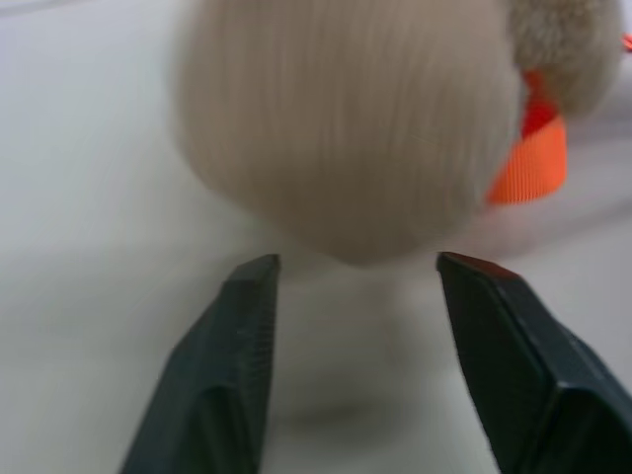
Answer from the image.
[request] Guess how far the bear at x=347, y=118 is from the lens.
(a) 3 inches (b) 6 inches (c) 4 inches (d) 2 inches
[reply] (a)
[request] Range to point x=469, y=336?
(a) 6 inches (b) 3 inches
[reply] (b)
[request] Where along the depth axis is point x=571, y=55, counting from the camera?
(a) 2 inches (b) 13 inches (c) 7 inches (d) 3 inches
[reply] (d)
